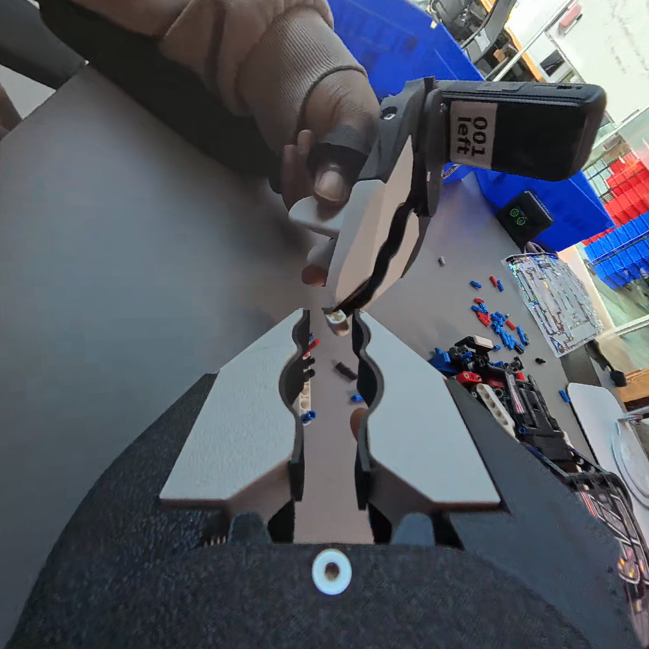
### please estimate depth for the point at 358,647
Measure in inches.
1.6 in

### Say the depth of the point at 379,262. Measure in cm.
17.8 cm

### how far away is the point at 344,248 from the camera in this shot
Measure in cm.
15.2 cm

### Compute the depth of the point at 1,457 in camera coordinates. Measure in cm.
12.1 cm

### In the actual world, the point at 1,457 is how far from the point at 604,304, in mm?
4919 mm

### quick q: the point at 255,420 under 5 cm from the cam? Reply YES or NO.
NO

